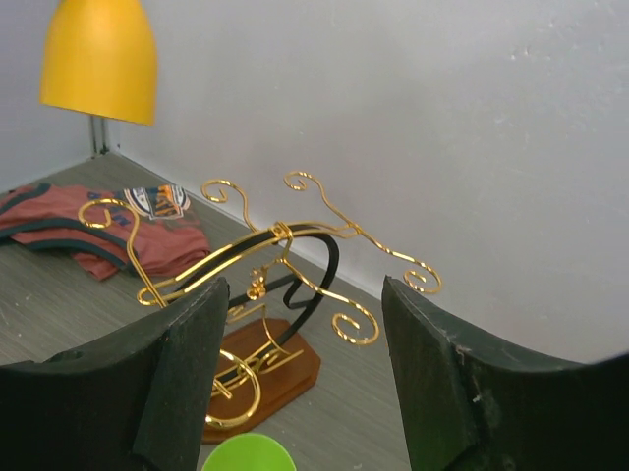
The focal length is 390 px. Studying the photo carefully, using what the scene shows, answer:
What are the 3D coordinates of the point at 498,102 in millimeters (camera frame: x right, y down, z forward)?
(262, -190, 529)

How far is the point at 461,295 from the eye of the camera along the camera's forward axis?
700 millimetres

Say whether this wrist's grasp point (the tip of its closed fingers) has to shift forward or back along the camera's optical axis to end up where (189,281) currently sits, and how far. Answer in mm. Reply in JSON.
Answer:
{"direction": "forward", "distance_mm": 177}

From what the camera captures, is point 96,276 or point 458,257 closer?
point 96,276

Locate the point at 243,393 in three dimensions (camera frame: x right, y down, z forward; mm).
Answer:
(-90, 211, 525)

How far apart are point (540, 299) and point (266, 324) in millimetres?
455

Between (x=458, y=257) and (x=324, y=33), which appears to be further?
(x=458, y=257)

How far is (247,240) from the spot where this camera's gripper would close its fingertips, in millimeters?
205

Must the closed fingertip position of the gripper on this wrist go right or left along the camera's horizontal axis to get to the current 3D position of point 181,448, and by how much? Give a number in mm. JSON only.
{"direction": "left", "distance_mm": 31}

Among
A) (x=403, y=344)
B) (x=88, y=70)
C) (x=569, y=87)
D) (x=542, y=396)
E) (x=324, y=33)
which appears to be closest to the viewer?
(x=542, y=396)

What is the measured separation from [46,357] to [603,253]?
2.607 feet

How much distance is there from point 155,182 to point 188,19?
0.343 meters

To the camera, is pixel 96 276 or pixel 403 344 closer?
pixel 403 344

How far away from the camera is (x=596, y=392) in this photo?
0.143 ft

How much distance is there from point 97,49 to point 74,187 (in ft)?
1.799

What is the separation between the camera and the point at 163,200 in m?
0.784

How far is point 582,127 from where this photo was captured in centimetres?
49.9

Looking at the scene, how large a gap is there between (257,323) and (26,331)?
32.3 cm

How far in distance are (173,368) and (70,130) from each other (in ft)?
3.074

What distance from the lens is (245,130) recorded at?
73.6 cm

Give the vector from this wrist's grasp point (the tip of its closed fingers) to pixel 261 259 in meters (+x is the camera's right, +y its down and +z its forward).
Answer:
(-0.089, 0.020, 0.603)

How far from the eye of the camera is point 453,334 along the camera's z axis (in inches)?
3.47

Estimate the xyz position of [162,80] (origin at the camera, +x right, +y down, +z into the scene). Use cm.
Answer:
(-29.2, -31.8, 76.5)

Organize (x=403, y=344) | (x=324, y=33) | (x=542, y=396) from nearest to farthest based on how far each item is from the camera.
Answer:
(x=542, y=396) → (x=403, y=344) → (x=324, y=33)

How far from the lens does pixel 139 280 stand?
640mm

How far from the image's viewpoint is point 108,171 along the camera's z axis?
0.844 m

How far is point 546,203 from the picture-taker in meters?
0.562
